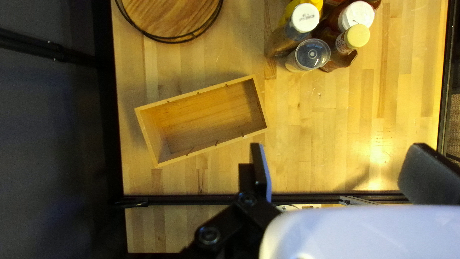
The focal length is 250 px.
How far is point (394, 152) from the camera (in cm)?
60.6
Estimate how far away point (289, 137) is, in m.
0.609
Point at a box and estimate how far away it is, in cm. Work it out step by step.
Location: (201, 119)
Edges: (144, 138), (259, 99)
Size in the image = sqrt((259 - 144)^2 + (138 - 99)^2) = 121 px
Physical size: about 26.3 cm
Distance = focal length * physical size / size in the image = 250 * 26.3 / 121 = 54.3 cm
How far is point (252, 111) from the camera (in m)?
0.595
